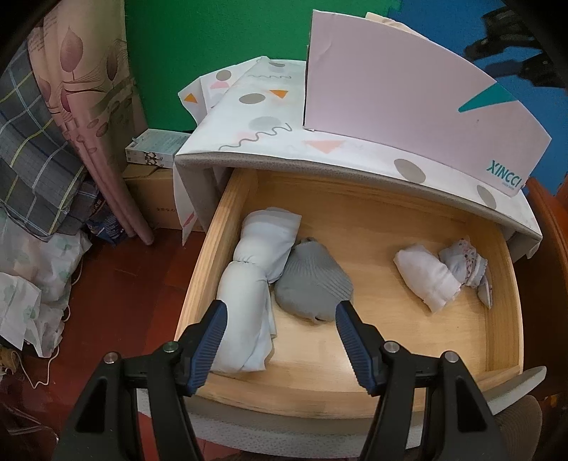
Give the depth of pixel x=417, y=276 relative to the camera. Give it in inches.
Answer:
~8.5 inches
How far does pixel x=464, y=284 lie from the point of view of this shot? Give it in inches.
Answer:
~9.5 inches
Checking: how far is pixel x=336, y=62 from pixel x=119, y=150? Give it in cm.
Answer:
~58.6 centimetres
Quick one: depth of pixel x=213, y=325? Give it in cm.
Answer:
~9.2 centimetres
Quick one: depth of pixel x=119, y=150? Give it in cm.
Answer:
~43.3 centimetres
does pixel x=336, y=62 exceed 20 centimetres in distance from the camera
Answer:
No
